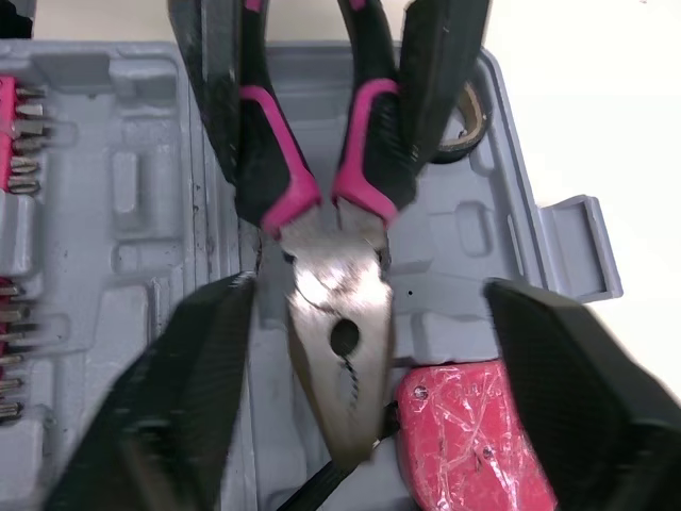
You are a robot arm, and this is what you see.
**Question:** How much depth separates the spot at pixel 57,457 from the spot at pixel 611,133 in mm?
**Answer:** 70 millimeters

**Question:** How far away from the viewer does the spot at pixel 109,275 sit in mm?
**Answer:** 144 millimeters

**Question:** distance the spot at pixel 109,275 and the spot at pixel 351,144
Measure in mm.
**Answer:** 98 millimeters

